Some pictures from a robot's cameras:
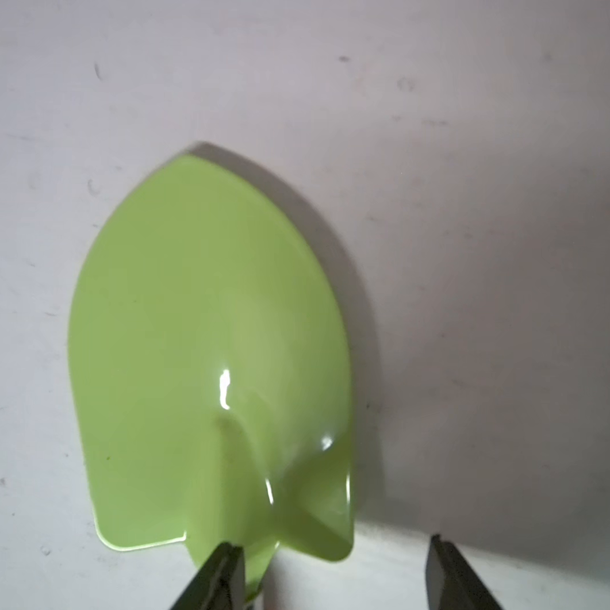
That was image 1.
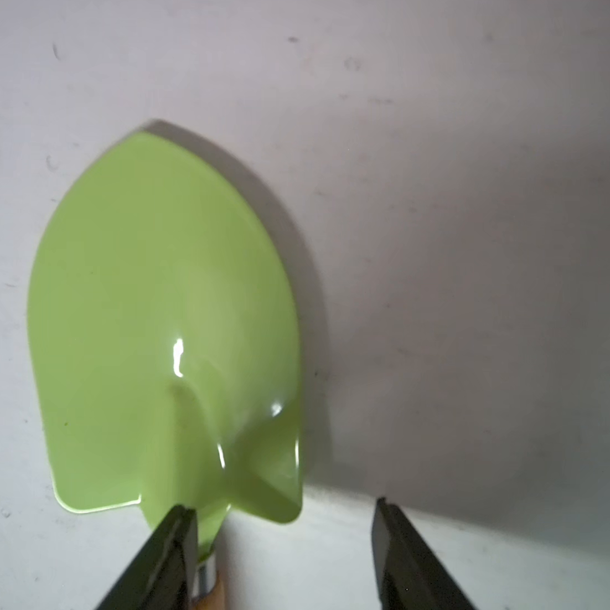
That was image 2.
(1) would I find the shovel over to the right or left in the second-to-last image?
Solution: left
